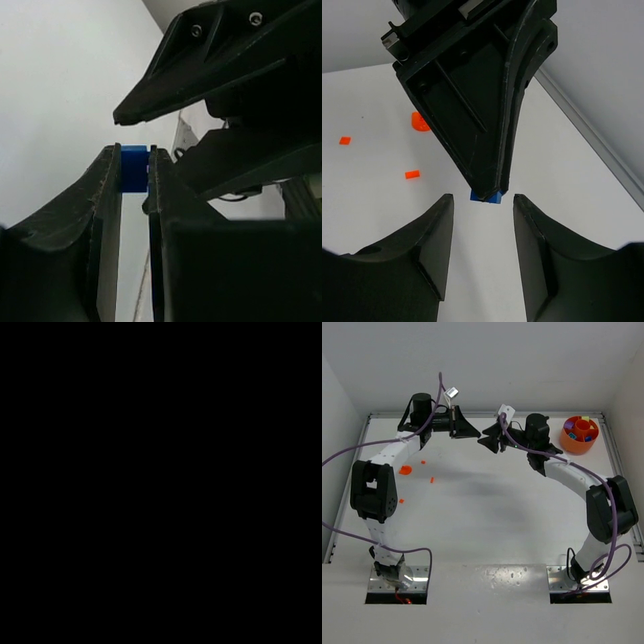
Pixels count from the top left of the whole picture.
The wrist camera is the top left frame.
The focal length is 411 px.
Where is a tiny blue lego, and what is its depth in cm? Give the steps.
Pixel: (133, 167)
Endpoints: (134, 193), (135, 146)
Apparent span = √((135 - 134)² + (193 - 146)²) = 47 px
Actual span ≈ 1.7 cm
Distance = focal length · actual span / apparent span = 411 · 1.7 / 47 = 14.9 cm
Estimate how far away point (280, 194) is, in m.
1.237
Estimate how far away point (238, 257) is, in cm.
3.2
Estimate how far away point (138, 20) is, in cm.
72.4
